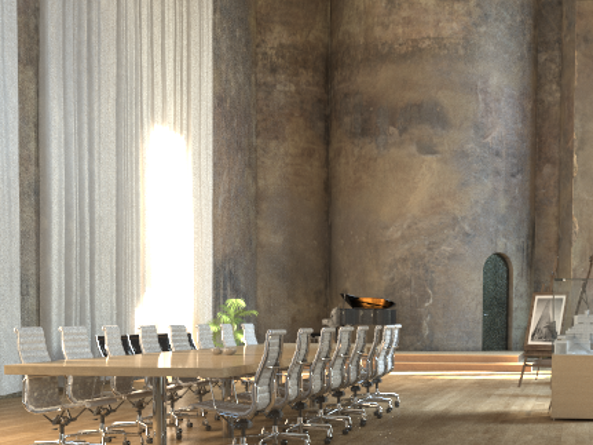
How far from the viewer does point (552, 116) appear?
29.2 meters

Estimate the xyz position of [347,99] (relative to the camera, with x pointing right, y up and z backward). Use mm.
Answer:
(1223, 2837, -29181)

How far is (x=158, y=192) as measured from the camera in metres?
21.9

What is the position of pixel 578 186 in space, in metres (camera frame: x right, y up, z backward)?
(4.82, 0.61, -20.69)

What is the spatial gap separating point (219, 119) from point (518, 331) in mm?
8515

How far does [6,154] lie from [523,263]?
1535 centimetres

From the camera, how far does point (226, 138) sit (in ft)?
87.3

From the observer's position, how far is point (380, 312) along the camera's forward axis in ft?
86.7

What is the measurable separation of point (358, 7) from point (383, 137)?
3.11m

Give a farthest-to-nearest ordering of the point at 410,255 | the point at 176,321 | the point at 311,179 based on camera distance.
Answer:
the point at 311,179 → the point at 410,255 → the point at 176,321

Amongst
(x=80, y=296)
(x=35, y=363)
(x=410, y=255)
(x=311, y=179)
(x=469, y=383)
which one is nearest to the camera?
(x=35, y=363)

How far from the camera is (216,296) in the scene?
25648 mm

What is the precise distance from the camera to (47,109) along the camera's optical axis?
17.6m

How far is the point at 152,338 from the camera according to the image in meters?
11.9

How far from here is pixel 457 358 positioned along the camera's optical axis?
25177 millimetres

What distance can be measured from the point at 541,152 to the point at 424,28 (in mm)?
4132

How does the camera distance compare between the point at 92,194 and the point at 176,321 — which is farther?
the point at 176,321

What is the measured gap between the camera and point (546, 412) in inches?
550

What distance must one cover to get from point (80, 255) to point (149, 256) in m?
2.88

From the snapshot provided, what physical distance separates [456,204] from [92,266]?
11.3 metres

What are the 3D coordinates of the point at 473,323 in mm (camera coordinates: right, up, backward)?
(4080, -2291, -27606)

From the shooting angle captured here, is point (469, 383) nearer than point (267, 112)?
Yes

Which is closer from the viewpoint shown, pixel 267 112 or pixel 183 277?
pixel 183 277
